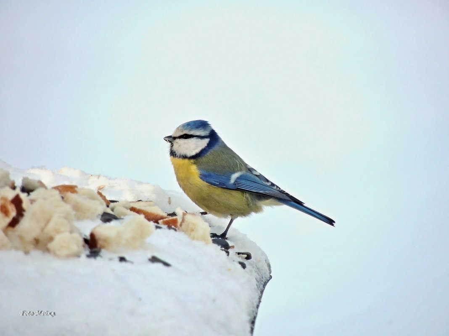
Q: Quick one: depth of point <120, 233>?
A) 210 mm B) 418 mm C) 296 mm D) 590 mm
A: C) 296 mm
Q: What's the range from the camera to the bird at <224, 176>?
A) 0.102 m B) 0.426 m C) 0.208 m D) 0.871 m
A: B) 0.426 m
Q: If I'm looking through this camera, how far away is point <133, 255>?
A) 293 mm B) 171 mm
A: A) 293 mm
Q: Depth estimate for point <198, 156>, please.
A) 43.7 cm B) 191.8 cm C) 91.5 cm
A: A) 43.7 cm
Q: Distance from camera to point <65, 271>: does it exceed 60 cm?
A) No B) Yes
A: A) No
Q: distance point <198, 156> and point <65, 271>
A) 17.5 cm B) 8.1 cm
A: A) 17.5 cm
